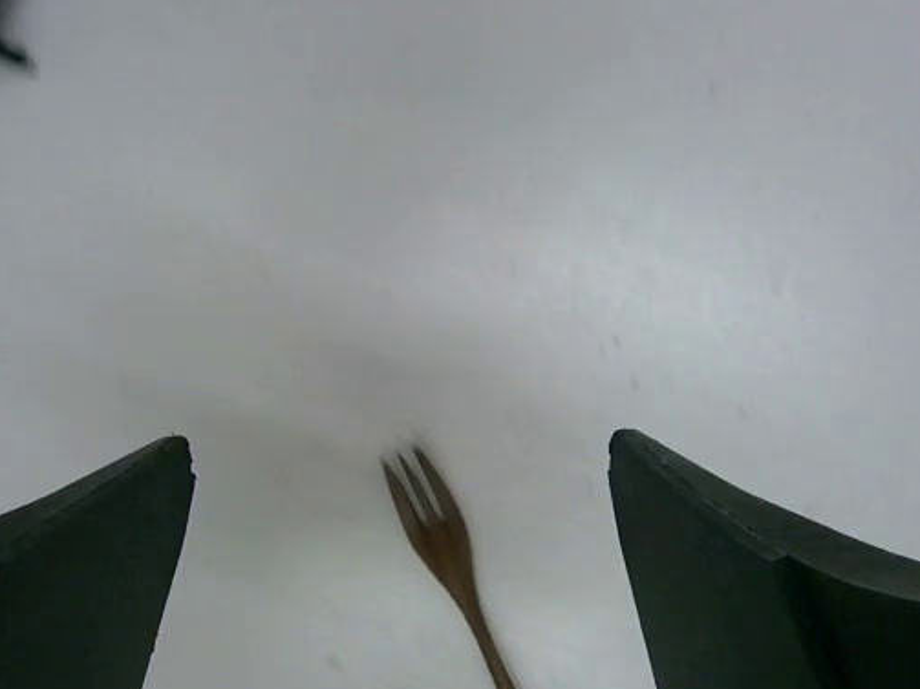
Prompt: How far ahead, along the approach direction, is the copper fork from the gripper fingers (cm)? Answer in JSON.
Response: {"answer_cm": 5.5}

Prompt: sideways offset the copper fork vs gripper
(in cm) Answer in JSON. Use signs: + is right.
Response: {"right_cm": 1.0}

